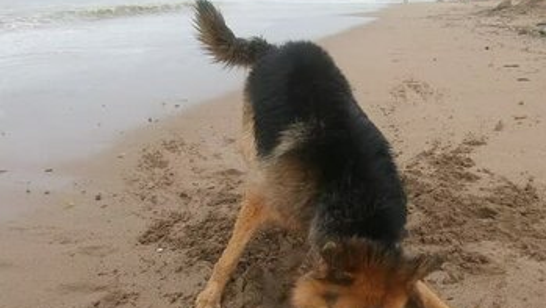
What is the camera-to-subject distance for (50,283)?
157 inches

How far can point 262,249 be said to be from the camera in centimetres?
446

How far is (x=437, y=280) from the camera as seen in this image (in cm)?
392

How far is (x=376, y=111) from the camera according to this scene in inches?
325

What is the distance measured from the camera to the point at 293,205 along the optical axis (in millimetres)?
3598

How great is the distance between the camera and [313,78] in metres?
4.17

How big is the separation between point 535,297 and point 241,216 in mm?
2073

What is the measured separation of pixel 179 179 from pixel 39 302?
93.4 inches

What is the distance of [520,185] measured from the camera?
5.32m

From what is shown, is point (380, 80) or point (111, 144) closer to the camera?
point (111, 144)

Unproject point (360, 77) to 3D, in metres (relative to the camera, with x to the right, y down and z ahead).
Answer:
(1.69, -1.47, 10.79)

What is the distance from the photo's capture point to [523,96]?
8576 millimetres

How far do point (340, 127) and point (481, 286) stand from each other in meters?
1.51

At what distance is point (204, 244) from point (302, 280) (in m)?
1.70

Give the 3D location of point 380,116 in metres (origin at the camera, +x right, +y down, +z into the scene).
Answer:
(1.55, -0.53, 7.96)

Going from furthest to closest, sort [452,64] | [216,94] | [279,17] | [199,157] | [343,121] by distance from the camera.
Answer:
[279,17] > [452,64] > [216,94] > [199,157] > [343,121]

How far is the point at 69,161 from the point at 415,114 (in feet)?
15.2

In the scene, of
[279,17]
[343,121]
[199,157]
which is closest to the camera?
[343,121]

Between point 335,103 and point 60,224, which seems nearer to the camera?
point 335,103

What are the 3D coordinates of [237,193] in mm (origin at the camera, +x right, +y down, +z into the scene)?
(-351, 390, 5541)

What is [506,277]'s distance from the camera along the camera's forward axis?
3.87m

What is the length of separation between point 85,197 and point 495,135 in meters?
4.80

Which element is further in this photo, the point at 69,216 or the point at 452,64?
the point at 452,64
